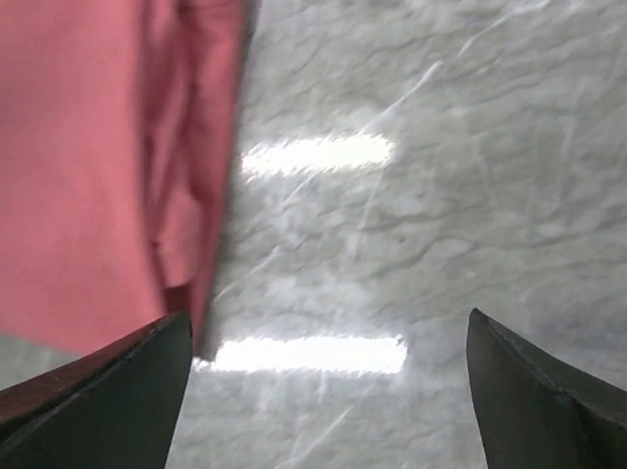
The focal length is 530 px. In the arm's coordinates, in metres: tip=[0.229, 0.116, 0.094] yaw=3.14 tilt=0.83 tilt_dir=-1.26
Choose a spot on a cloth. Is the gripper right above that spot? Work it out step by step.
Cloth: pixel (72, 65)
Spot straight below the gripper: (398, 286)
Gap right in the image ≈ -0.148 m
Gap up in the image ≈ 0.100 m
Image right, in the arm's axes = (cos(yaw), sin(yaw)) = (cos(3.14), sin(3.14)) = (-1.000, 0.002)
Image up, in the arm's axes = (-sin(yaw), cos(yaw)) = (-0.002, -1.000)
Move = gap right × image right + gap up × image up = -0.148 × (-1.000, 0.002) + 0.100 × (-0.002, -1.000) = (0.148, -0.100) m
New position = tip + move = (0.229, 0.116) + (0.148, -0.100) = (0.377, 0.016) m
Distance to move = √(0.148² + (-0.100)²) = 0.179 m
Lined up (within 0.02 m)? 0.179 ≥ 0.02, so no
